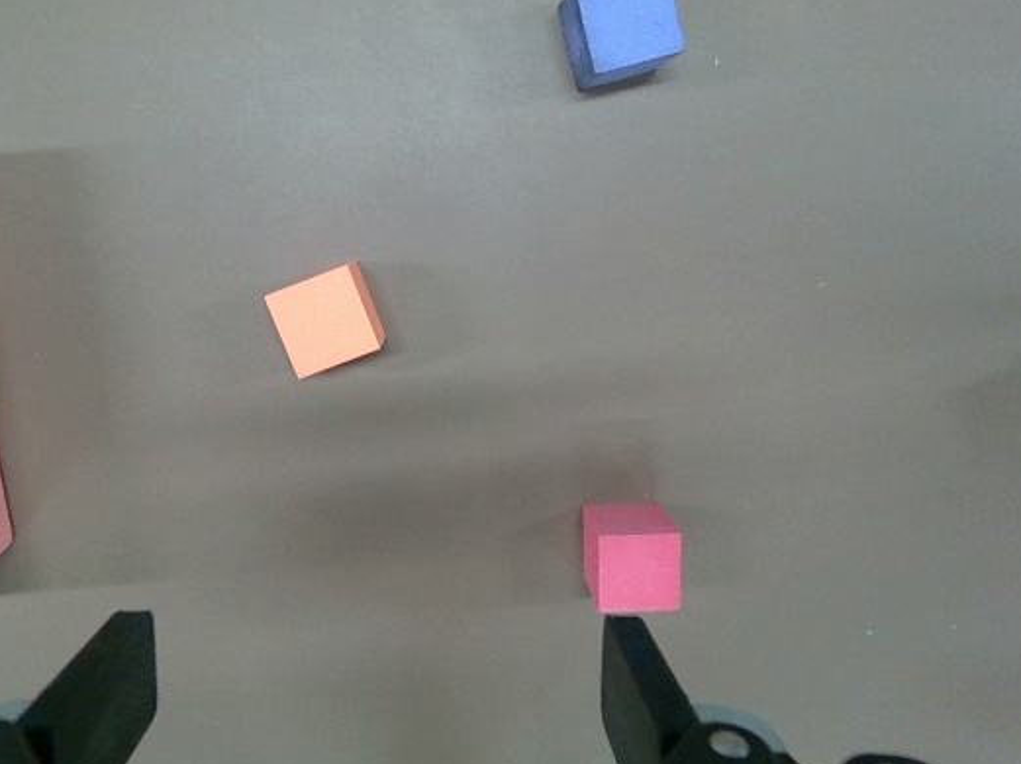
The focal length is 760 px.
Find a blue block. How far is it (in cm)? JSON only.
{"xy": [622, 24], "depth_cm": 47.2}
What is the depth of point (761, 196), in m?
0.55
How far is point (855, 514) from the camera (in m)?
0.59
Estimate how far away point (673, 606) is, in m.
0.54
